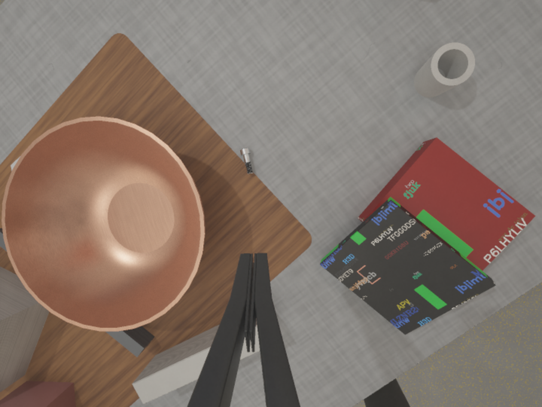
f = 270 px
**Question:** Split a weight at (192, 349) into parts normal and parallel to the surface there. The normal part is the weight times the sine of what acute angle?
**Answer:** 0°.

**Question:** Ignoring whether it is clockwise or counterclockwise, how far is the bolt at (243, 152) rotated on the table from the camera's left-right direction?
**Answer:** 77°.

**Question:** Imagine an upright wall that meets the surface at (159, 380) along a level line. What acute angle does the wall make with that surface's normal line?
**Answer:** 0°.

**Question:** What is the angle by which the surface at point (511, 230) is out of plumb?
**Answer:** 90°.

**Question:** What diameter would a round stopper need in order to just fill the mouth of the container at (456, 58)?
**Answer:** 2.2cm.

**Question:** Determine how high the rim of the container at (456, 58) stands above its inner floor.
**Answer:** 2.9cm.

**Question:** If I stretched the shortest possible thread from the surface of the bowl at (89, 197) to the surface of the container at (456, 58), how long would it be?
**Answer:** 20.1cm.

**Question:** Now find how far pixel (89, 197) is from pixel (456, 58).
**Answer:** 34.8cm.

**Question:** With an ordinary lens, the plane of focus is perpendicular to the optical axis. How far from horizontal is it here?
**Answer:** 7°.

